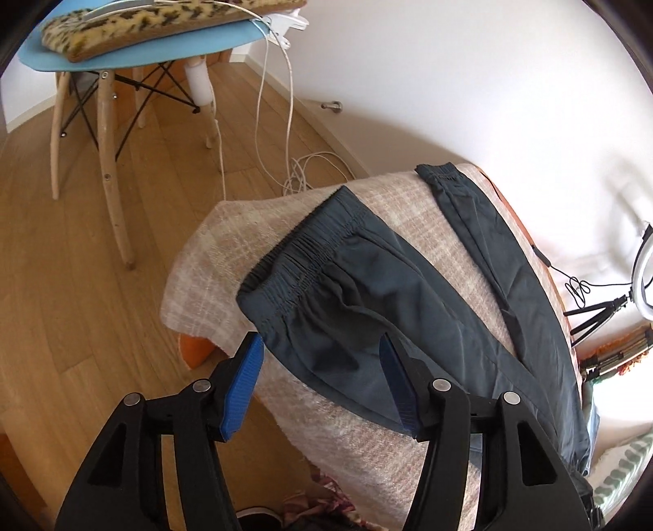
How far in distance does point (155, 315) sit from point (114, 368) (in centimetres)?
14.3

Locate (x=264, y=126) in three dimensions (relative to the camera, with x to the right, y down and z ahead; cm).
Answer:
(-19.8, -50.8, 76.0)

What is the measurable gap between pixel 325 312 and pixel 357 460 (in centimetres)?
9.6

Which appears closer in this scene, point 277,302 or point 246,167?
point 277,302

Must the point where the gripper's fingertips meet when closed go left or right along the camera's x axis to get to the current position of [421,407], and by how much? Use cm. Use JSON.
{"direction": "right", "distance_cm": 3.2}

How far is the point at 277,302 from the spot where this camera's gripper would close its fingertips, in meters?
0.030

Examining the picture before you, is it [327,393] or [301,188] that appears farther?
[301,188]

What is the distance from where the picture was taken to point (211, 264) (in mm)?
152

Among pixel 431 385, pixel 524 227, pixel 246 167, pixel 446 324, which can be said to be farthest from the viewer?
pixel 246 167

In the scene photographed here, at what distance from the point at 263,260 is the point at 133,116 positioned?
0.908 metres

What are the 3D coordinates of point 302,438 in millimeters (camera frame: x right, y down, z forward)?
(-14, 132, 167)

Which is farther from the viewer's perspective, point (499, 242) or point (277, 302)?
point (499, 242)

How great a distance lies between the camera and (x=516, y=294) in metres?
0.260

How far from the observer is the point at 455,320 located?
182mm

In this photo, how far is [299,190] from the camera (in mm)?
681

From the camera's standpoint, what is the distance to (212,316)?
18.6 cm

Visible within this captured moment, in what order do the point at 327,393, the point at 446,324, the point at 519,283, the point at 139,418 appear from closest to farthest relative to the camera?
the point at 139,418, the point at 327,393, the point at 446,324, the point at 519,283

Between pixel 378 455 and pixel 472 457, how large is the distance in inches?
3.76

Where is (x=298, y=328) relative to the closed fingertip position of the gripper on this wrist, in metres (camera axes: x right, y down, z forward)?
(-0.012, -0.004, 0.005)

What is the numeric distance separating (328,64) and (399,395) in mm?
996

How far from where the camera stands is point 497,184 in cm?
49.4

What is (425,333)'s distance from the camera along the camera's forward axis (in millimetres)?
161

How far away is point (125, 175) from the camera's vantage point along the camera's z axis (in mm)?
479

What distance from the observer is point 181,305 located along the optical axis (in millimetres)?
185

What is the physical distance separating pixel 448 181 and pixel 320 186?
493mm

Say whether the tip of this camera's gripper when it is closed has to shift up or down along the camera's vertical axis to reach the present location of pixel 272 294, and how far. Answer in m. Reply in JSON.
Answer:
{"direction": "up", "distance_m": 0.022}

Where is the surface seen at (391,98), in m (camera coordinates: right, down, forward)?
(0.211, -0.517, 0.601)
